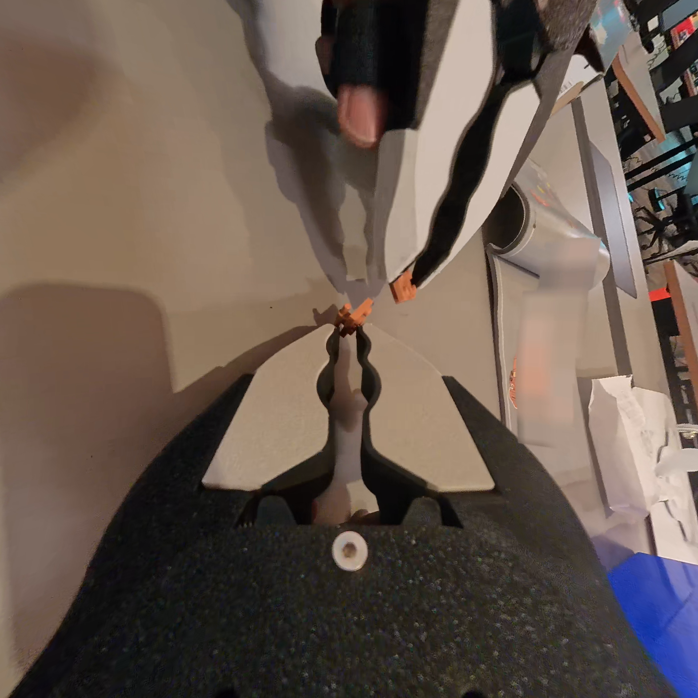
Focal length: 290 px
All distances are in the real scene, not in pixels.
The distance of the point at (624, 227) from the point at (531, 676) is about 66.4 centimetres.
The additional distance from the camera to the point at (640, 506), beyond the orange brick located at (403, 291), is 11.3 centimetres.
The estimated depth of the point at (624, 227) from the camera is 48.2 centimetres.
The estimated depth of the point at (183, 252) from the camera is 12.6 centimetres.
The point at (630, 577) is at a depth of 24.1 centimetres.
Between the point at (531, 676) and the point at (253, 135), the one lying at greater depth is the point at (253, 135).
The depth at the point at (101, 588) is 4.8 centimetres.
